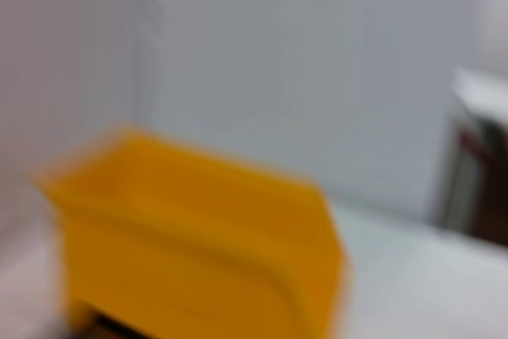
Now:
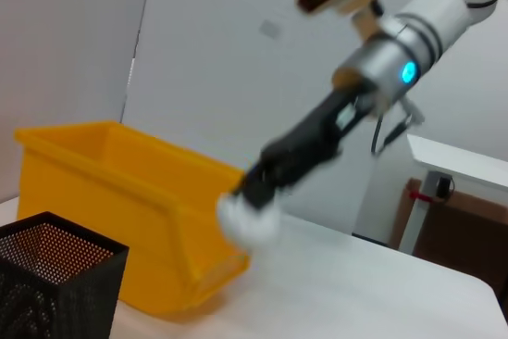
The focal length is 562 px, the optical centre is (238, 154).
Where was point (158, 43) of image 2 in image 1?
[188, 15]
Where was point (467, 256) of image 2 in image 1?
out of view
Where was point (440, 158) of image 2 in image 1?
[495, 104]
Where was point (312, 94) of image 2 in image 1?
[373, 64]
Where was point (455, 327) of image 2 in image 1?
out of view
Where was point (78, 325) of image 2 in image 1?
out of view
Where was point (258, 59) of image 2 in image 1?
[307, 27]
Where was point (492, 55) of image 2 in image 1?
out of view
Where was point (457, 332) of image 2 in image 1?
out of view
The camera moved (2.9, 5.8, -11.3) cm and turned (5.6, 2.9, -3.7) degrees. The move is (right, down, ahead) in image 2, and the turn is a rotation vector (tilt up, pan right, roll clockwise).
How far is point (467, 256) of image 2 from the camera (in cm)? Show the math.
In image 1: out of view, so can't triangulate
Depth by eye ≈ 245.6 cm
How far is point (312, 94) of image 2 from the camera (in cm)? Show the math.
In image 1: (373, 64)
Lens distortion: small
With the camera's turn undone = (373, 64) rotated by (-5.6, -2.9, 3.7) degrees = (346, 128)
Shift in x = 346 − 312 = 34 px
Pixels from centre = 346 − 238 = 108 px
Depth = (focal length × move right − pixels from centre × move ahead) ÷ shift = (562 × 2.9 − 108 × (-11.3)) ÷ 34 = (1629.8 − (-1220.4)) ÷ 34 = 2850.2 ÷ 34 = 83.8 cm
